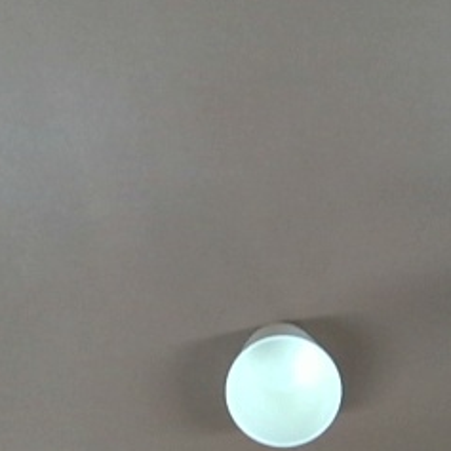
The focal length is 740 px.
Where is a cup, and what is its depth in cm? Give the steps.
Location: (284, 383)
Edges: (242, 350), (323, 431)
Size in the image = sqrt((323 - 242)^2 + (431 - 350)^2) = 115 px
Physical size ≈ 7.6 cm
Depth = focal length * physical size / size in the image = 740 * 7.6 / 115 = 48.9 cm
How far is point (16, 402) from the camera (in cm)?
58.8
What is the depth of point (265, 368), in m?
0.49
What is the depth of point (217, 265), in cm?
56.4
